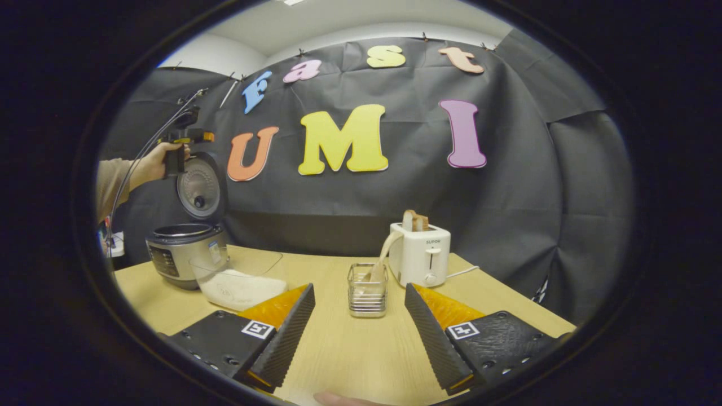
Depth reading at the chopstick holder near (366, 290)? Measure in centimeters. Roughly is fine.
32 cm
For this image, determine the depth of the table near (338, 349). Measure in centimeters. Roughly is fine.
21 cm
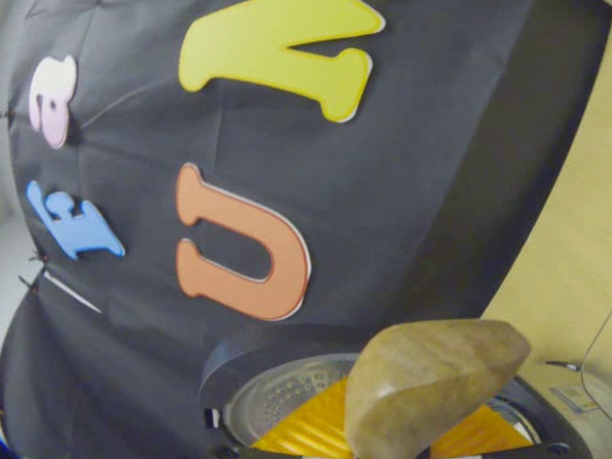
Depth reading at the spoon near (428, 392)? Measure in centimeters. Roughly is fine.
6 cm
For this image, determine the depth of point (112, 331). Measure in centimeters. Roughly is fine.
68 cm
